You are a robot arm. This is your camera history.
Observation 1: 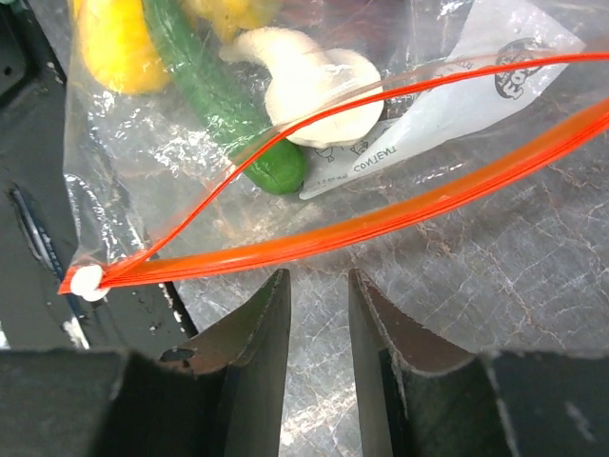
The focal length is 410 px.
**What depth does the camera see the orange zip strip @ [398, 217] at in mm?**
around 160 millimetres

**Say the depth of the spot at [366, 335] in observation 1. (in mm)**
around 91 millimetres

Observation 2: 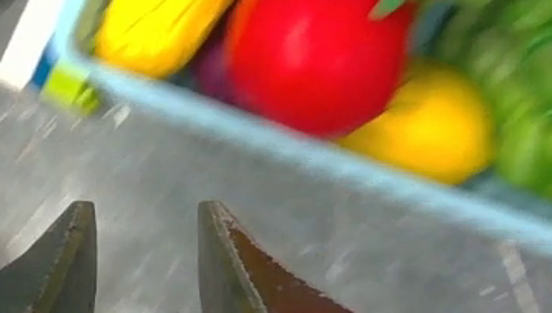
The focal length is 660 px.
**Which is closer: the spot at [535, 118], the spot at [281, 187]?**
the spot at [535, 118]

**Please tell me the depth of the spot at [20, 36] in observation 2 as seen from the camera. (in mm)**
around 345 millimetres

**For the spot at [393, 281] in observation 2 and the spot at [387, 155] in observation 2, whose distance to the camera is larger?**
the spot at [393, 281] in observation 2

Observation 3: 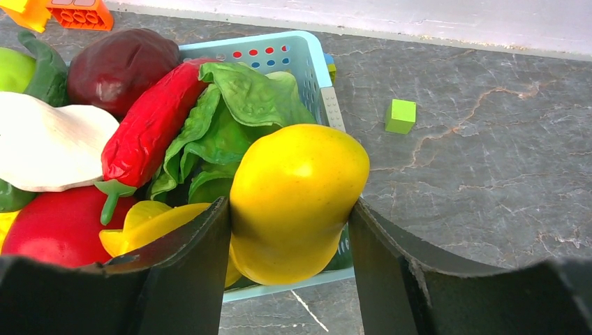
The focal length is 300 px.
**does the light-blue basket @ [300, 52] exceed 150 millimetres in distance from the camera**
yes

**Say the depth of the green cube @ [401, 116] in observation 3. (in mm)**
around 303 millimetres

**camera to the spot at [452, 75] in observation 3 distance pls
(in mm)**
around 353 millimetres

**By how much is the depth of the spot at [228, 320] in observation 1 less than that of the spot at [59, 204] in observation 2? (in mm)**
263 millimetres

